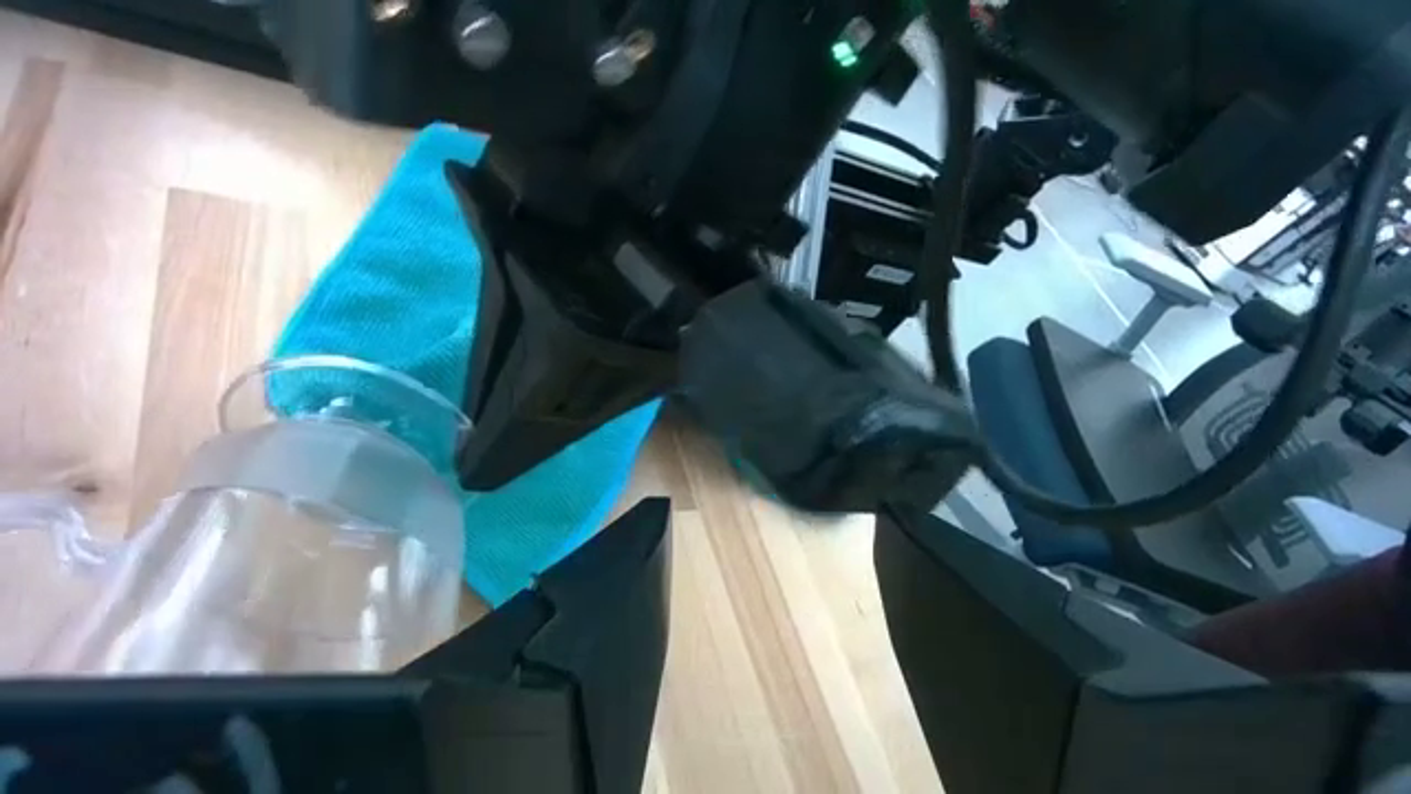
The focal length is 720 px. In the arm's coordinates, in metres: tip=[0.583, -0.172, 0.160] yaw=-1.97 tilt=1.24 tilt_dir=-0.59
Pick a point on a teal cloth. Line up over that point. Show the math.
Teal cloth: at (389, 305)
Going straight down, the gripper lands at: (777, 529)
Error right in the picture ≈ -0.085 m
Error up in the picture ≈ 0.153 m
Picture right, in the arm's axes = (cos(yaw), sin(yaw)) = (cos(-1.97), sin(-1.97)) = (-0.389, -0.921)
Picture up, in the arm's axes = (-sin(yaw), cos(yaw)) = (0.921, -0.389)
Move = error right · picture right + error up · picture up = -0.085 · (-0.389, -0.921) + 0.153 · (0.921, -0.389) = (0.174, 0.019) m
New position = tip + move = (0.583, -0.172) + (0.174, 0.019) = (0.757, -0.153) m
Distance to move = √(0.174² + 0.019²) = 0.175 m
Lined up already (within 0.02 m)? 0.175 ≥ 0.02, so no
